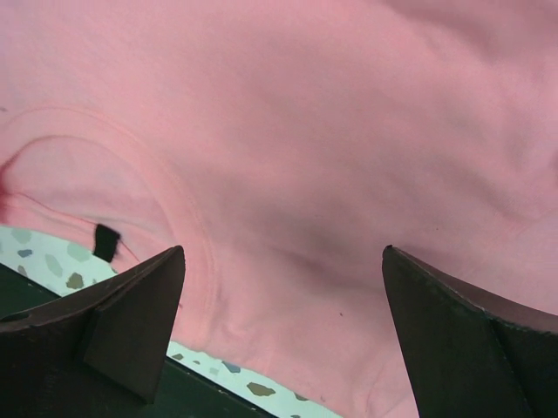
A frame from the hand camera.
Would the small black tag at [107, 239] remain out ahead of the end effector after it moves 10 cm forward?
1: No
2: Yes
1
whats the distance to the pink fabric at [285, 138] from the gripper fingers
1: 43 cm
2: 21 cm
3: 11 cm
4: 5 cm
4
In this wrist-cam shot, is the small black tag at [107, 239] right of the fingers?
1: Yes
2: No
2
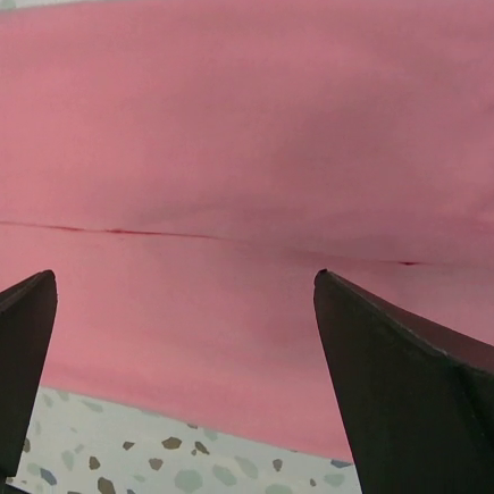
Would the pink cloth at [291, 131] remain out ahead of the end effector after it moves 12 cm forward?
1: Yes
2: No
2
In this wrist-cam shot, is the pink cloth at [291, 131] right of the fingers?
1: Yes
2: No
1
